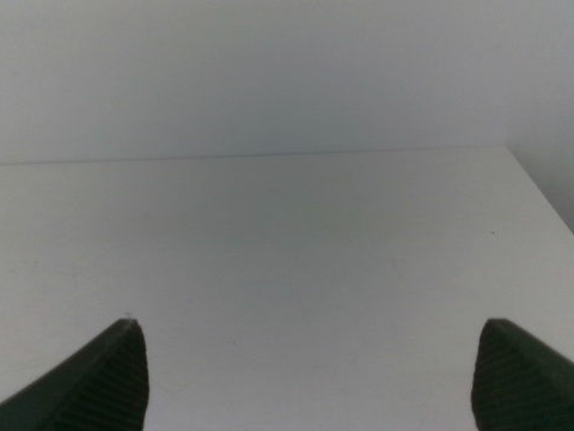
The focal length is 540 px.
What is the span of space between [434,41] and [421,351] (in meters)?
0.36

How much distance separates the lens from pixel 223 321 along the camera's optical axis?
0.38 meters

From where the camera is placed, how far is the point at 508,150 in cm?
62.4

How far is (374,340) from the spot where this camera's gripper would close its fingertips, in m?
0.25

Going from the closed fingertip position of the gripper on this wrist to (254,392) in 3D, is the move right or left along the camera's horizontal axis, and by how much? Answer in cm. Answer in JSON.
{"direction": "left", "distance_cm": 2.4}

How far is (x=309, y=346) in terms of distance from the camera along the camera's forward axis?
0.36 meters

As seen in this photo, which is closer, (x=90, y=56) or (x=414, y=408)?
(x=414, y=408)

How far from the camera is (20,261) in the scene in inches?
18.21

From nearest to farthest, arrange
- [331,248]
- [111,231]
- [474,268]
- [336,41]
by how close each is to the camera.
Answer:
[474,268] → [331,248] → [111,231] → [336,41]

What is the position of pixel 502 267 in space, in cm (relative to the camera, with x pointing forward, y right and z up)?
(42.7, 16.8, -4.1)

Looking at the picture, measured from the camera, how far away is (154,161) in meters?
0.64

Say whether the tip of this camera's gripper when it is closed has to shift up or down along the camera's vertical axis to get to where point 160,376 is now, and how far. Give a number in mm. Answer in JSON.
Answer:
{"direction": "down", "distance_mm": 69}

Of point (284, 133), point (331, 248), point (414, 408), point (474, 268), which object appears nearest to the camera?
point (414, 408)

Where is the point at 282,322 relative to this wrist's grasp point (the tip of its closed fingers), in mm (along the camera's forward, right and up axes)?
(261, -8, -43)

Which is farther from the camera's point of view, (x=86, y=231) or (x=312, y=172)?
(x=312, y=172)

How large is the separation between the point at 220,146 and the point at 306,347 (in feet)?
1.11

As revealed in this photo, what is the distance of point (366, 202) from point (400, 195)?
0.120ft

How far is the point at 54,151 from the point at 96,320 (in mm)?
328

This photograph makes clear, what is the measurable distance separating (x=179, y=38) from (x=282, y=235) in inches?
9.83

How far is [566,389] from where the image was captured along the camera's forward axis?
8.7 centimetres

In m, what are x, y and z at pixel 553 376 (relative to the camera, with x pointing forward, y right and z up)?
(0.090, 0.044, -0.027)

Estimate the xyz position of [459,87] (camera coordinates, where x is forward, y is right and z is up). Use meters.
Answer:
(0.599, 0.189, 0.139)

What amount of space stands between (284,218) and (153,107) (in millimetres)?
222

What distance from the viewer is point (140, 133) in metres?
0.63

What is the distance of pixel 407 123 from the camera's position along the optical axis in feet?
2.03

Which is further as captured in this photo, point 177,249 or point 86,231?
point 86,231

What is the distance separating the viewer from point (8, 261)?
0.46 m
